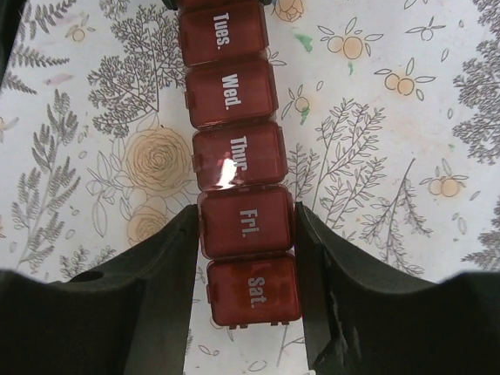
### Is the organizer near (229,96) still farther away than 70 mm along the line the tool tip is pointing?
nope

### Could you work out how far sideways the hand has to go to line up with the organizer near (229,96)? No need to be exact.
left: 8 mm

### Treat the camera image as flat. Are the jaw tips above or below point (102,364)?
above

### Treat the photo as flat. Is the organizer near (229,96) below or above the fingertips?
above

